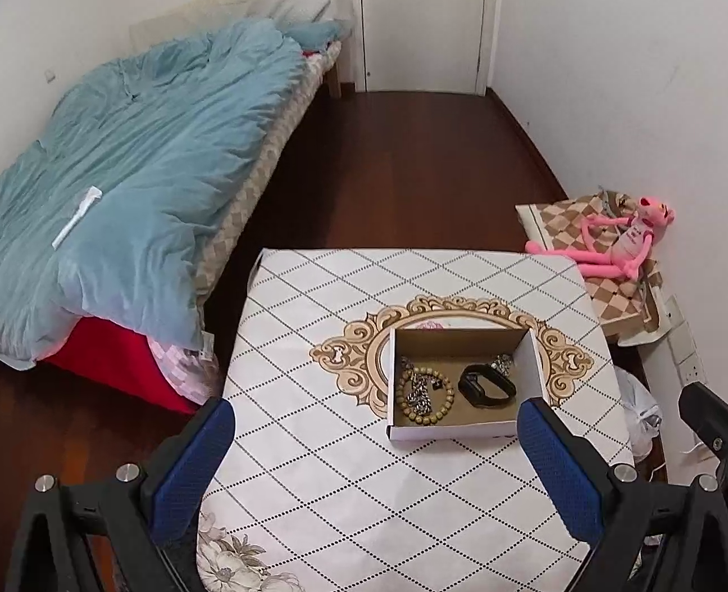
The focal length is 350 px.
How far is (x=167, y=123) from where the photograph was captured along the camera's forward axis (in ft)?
2.47

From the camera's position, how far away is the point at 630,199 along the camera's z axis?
783 millimetres

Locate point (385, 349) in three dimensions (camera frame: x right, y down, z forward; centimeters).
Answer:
(2.9, 7.3, 46.6)

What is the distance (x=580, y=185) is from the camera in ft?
3.65

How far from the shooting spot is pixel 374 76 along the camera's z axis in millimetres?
2052

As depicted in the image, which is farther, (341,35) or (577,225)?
(341,35)

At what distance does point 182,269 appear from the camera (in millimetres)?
476

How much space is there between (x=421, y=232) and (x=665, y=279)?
2.822 ft

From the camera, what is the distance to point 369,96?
82.67 inches

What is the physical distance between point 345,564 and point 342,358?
0.884 feet

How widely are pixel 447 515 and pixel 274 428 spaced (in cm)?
23.7

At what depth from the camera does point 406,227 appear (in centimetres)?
126.6

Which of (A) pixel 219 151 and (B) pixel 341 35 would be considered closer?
(A) pixel 219 151

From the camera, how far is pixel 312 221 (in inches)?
51.73

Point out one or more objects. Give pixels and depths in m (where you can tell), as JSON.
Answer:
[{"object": "wooden bead bracelet", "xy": [428, 395]}, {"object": "glossy black band", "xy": [487, 387]}, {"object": "matt cardboard box", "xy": [462, 429], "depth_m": 0.339}, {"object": "desk", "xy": [360, 507], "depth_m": 0.342}]

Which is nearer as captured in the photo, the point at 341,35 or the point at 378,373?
the point at 378,373

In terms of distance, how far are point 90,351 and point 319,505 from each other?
1.941ft

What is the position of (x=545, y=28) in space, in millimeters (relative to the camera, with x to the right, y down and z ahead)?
(841, -1266, 1088)
